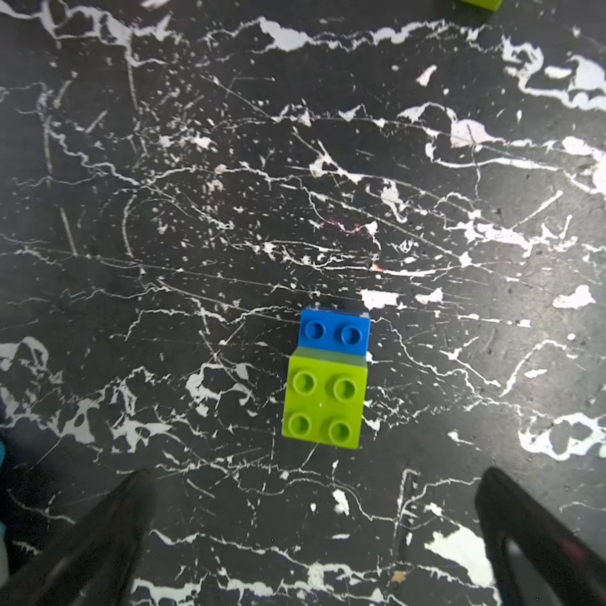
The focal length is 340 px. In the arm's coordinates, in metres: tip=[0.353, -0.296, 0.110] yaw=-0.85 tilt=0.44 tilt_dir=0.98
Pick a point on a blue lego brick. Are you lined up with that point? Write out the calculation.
Blue lego brick: pixel (335, 331)
Where the gripper would land: (331, 430)
Offset right in the picture ≈ 0.000 m
Offset up in the picture ≈ 0.033 m
Picture right, in the arm's axes = (cos(yaw), sin(yaw)) = (cos(-0.85), sin(-0.85)) = (0.660, -0.751)
Picture up, in the arm's axes = (-sin(yaw), cos(yaw)) = (0.751, 0.660)
Move = offset right × picture right + offset up × picture up = 0.000 × (0.660, -0.751) + 0.033 × (0.751, 0.660) = (0.025, 0.022) m
New position = tip + move = (0.353, -0.296) + (0.025, 0.022) = (0.378, -0.274) m
Distance to move = √(0.025² + 0.022²) = 0.033 m
Lined up (within 0.02 m)? 0.033 ≥ 0.02, so no
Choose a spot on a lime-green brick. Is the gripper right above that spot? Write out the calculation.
Lime-green brick: pixel (327, 375)
Where the gripper would land: (331, 430)
Offset right in the picture ≈ -0.001 m
Offset up in the picture ≈ 0.020 m
Picture right, in the arm's axes = (cos(yaw), sin(yaw)) = (cos(-0.85), sin(-0.85)) = (0.660, -0.751)
Picture up, in the arm's axes = (-sin(yaw), cos(yaw)) = (0.751, 0.660)
Move = offset right × picture right + offset up × picture up = -0.001 × (0.660, -0.751) + 0.020 × (0.751, 0.660) = (0.014, 0.014) m
New position = tip + move = (0.353, -0.296) + (0.014, 0.014) = (0.367, -0.282) m
Distance to move = √(0.014² + 0.014²) = 0.01980 m
Lined up (within 0.02 m)? 0.01980 < 0.02, so yes
